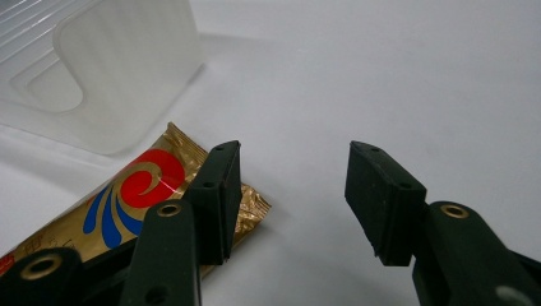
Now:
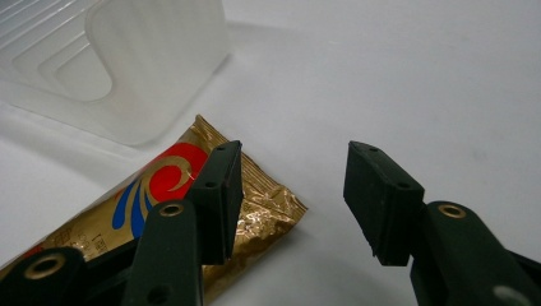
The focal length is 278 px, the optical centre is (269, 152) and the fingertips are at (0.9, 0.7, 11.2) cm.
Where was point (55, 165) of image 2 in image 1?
[30, 176]
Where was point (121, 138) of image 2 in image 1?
[96, 148]
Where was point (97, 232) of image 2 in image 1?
[68, 238]
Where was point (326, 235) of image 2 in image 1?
[292, 231]
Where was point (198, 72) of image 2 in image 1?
[172, 82]
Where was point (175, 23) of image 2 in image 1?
[146, 36]
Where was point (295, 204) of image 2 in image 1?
[259, 202]
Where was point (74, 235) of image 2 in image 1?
[45, 241]
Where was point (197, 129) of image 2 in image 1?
[169, 136]
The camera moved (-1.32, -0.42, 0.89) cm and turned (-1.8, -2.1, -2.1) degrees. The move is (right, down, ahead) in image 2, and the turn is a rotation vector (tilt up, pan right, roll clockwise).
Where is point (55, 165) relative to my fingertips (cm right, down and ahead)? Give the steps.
In image 1: (30, 176)
Lens distortion: small
With the camera's turn undone = (30, 176) rotated by (1.8, 2.1, 2.1) degrees = (47, 158)
Shift in x = 47 - 55 = -8 px, too small to triangulate
Depth by eye ~ 20.5 cm
Right of the camera ~ -16.0 cm
Down from the camera ~ 0.9 cm
From the fingertips = (right, down, depth) - fingertips = (-16.0, 0.9, 20.5) - (0.9, 0.7, 11.2) = (-16.9, 0.2, 9.3) cm
Between the fingers? no
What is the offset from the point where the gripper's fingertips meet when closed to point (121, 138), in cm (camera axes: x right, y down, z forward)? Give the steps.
In image 1: (96, 148)
Lens distortion: small, but the shift is too small to rely on once the turn is undone
Depth by eye ~ 19.0 cm
Right of the camera = (x - centre x) * depth / focal length = (121 - 269) * 19.0 / 278 = -10.1 cm
Down from the camera = (y - centre y) * depth / focal length = (138 - 152) * 19.0 / 278 = -1.0 cm
From the fingertips = (right, down, depth) - fingertips = (-10.1, -1.0, 19.0) - (0.9, 0.7, 11.2) = (-11.0, -1.7, 7.8) cm
Between the fingers? no
